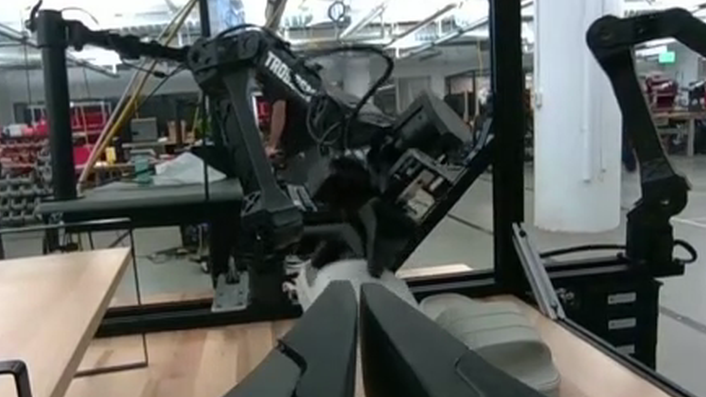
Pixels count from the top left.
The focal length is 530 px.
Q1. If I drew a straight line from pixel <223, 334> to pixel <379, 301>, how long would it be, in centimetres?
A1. 60.4

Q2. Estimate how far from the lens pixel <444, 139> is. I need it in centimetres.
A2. 52.9

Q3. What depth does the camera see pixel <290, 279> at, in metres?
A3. 0.745

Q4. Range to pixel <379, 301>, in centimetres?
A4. 9.4

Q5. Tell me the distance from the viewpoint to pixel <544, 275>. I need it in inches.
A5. 29.3

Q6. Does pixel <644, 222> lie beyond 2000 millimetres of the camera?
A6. no

